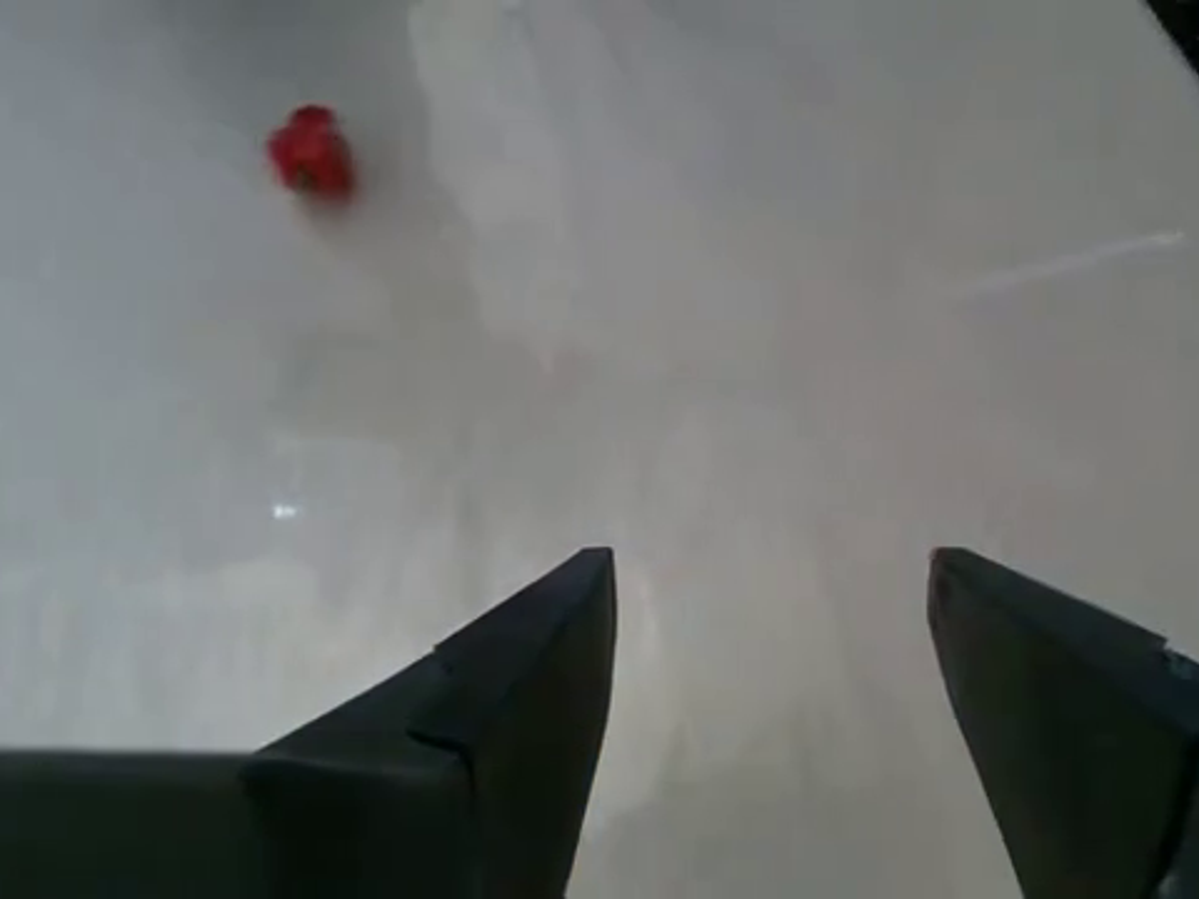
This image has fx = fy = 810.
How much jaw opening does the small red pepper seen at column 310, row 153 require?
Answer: 2.3 centimetres
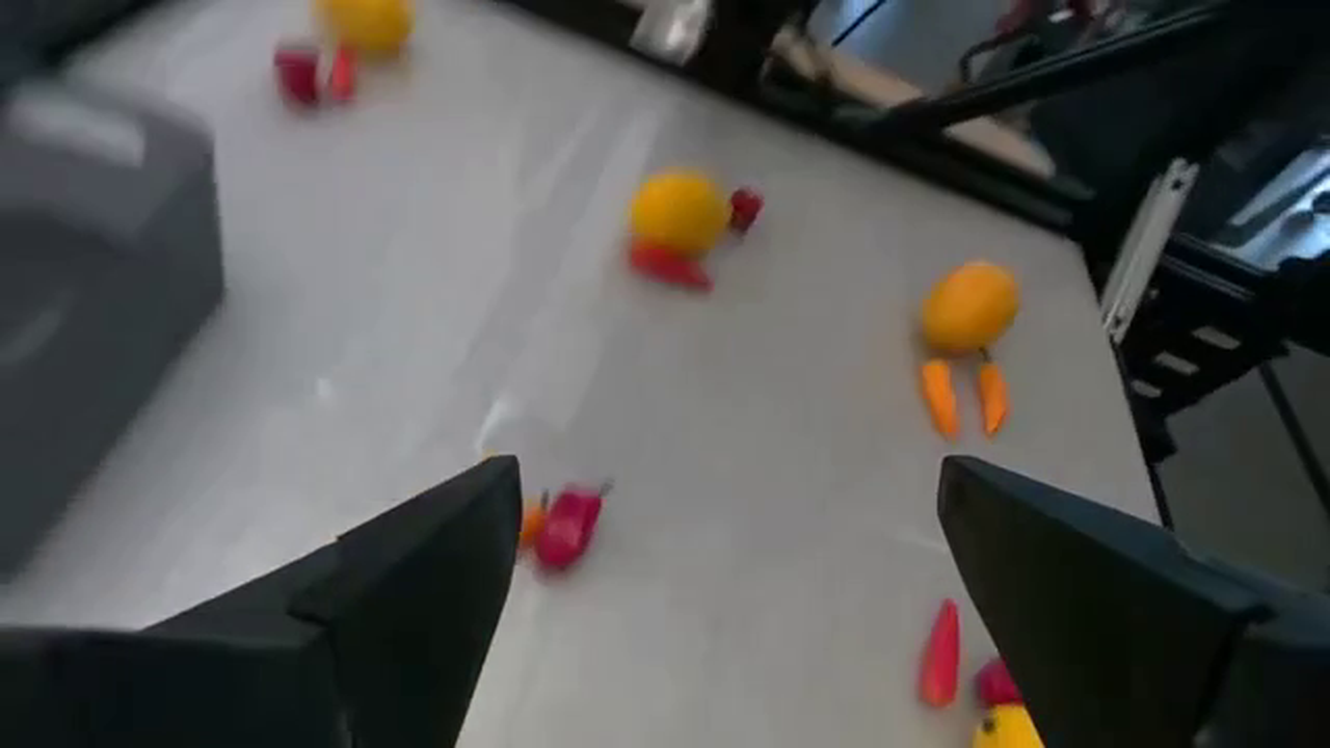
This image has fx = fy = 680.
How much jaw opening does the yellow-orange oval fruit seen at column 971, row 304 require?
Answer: 6.0 centimetres
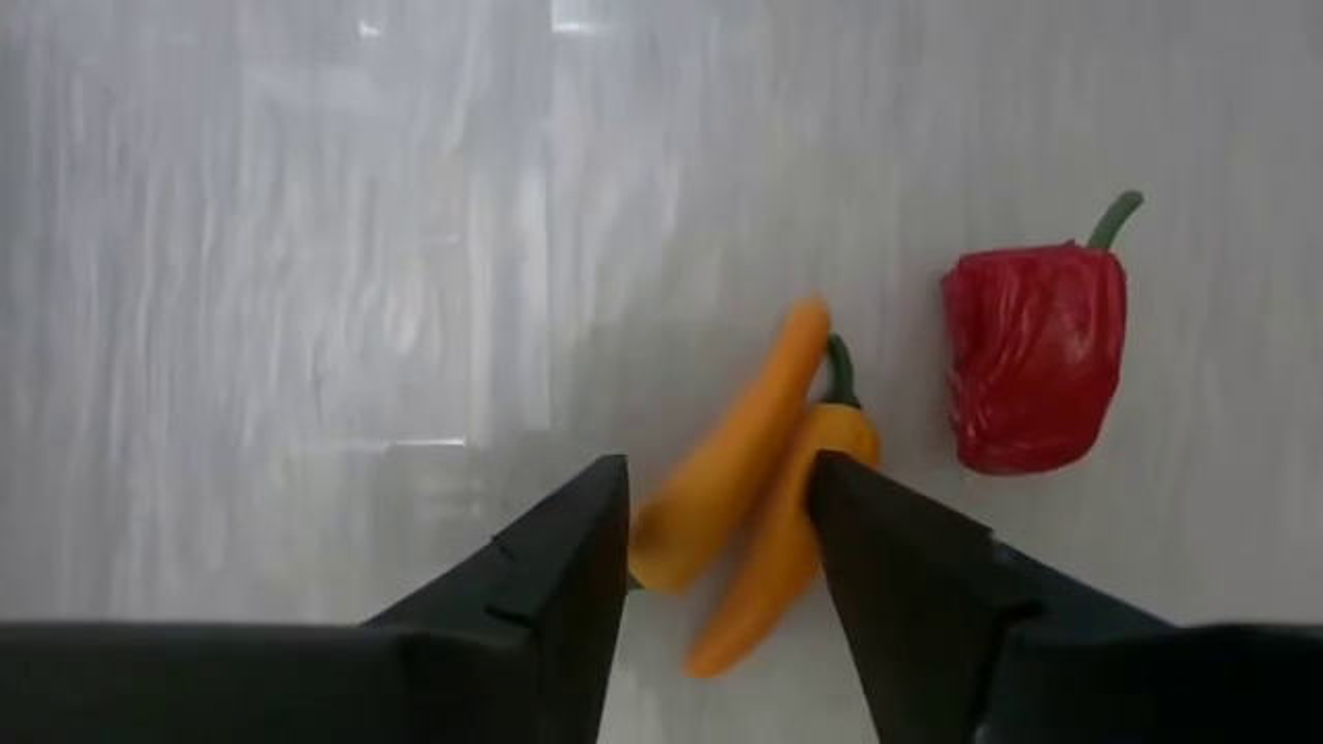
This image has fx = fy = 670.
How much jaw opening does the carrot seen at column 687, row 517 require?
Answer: 1.1 centimetres
